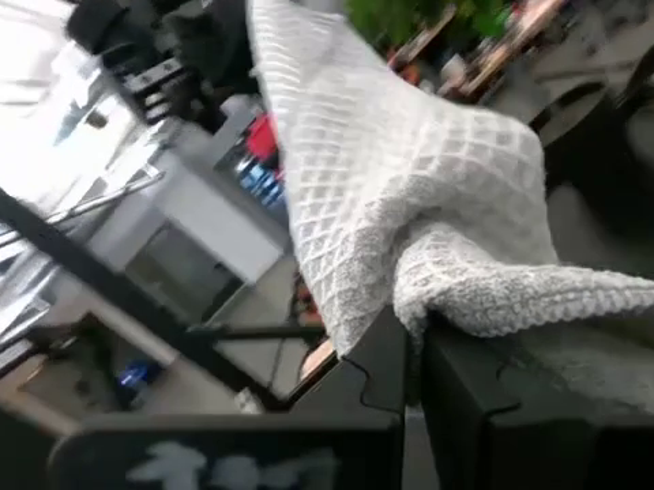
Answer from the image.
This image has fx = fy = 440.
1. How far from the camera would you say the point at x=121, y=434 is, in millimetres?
36 mm
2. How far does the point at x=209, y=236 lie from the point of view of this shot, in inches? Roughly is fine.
193 in
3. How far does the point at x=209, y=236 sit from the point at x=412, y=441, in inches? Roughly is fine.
183 in
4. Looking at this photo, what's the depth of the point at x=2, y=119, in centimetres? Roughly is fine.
336 cm
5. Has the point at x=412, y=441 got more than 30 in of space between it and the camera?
no
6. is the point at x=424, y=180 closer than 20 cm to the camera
yes
